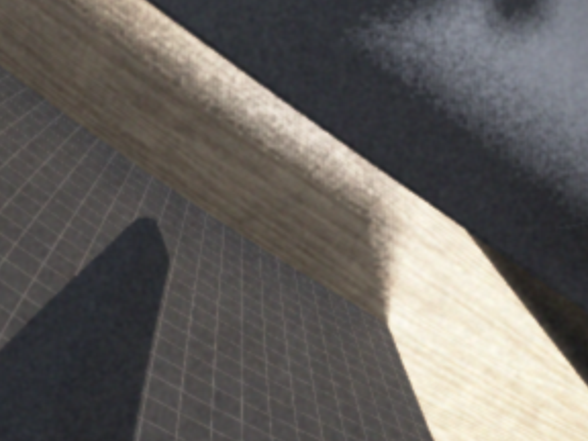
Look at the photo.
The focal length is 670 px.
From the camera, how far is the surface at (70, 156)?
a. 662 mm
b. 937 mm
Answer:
b. 937 mm
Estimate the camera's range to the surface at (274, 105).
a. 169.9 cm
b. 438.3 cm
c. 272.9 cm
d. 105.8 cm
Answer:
d. 105.8 cm
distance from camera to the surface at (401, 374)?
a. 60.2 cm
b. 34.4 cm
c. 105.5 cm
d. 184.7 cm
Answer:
c. 105.5 cm
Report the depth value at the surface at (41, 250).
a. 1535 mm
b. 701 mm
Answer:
b. 701 mm
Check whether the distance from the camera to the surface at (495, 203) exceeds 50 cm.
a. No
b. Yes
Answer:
a. No
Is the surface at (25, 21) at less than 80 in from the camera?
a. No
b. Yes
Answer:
b. Yes
